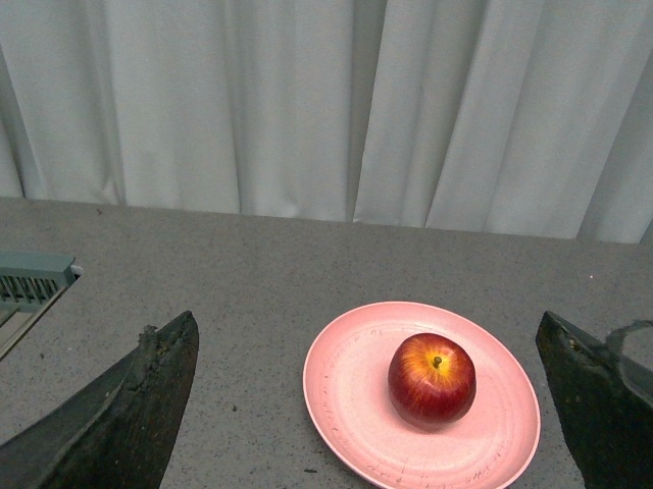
the apple sideways distance from gripper - right: 81 mm
TCP vertical move in camera frame for the apple - down
forward distance from fingertips along the tool axis to the apple - 170 mm
